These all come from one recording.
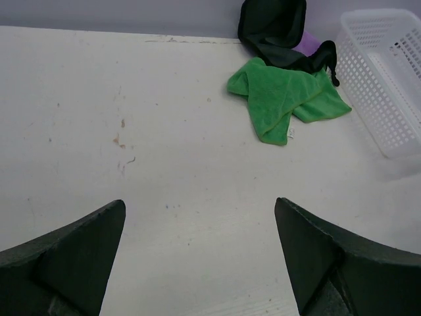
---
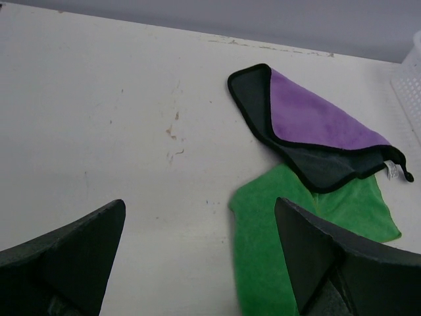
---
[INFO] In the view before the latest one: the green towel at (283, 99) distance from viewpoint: 0.49m
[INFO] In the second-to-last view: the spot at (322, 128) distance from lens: 0.53m
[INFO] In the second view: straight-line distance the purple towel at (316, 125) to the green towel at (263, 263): 0.26m
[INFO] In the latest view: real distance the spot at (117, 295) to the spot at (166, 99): 0.30m
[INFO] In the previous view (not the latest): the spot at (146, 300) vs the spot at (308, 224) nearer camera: the spot at (308, 224)
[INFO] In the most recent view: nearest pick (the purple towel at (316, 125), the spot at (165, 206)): the spot at (165, 206)
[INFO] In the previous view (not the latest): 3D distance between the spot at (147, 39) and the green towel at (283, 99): 0.29m
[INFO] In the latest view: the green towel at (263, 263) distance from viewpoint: 0.37m
